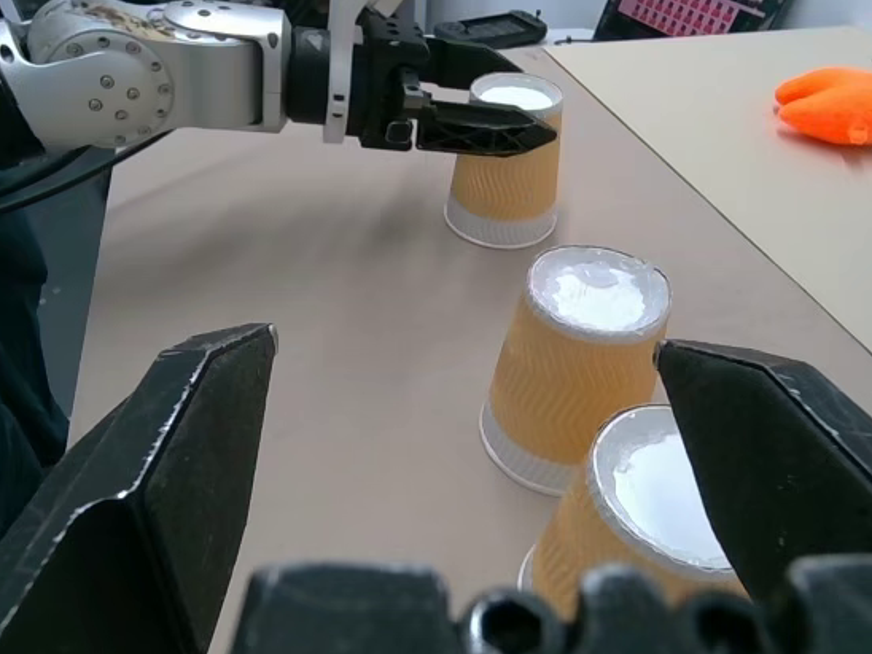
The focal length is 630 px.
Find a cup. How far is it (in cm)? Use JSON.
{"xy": [575, 366], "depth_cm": 22.3}
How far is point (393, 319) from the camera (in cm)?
34.3
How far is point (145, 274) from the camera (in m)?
0.360
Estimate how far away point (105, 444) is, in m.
0.062
